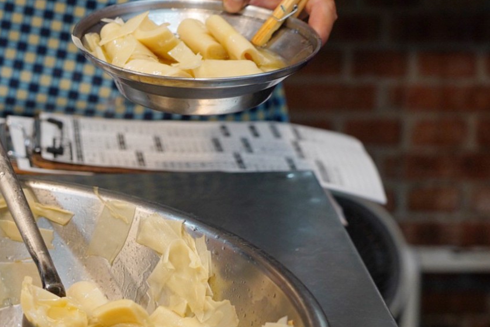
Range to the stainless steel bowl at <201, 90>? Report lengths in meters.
0.935 meters.
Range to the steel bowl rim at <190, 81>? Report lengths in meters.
0.922 meters.
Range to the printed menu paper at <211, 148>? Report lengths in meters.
1.206 meters.
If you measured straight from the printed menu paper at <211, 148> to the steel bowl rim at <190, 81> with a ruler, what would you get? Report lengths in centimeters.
28.8 centimeters.
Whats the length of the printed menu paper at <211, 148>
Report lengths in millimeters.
281 millimeters.
